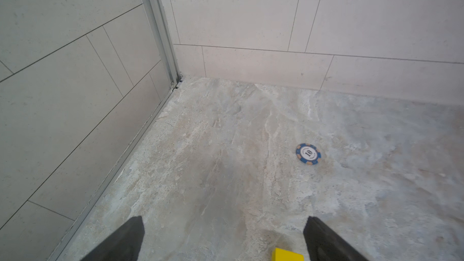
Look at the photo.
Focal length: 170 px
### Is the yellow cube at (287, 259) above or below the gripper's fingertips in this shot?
below

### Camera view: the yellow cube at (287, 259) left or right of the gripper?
right

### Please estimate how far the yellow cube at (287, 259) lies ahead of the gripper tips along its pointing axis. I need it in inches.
1.8 in

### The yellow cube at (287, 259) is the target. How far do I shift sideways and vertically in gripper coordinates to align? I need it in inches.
2.8 in to the right, then 4.6 in down

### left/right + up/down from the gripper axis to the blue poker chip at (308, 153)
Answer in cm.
15.3 cm to the right, then 8.6 cm down

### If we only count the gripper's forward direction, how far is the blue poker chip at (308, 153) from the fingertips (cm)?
18.6 cm

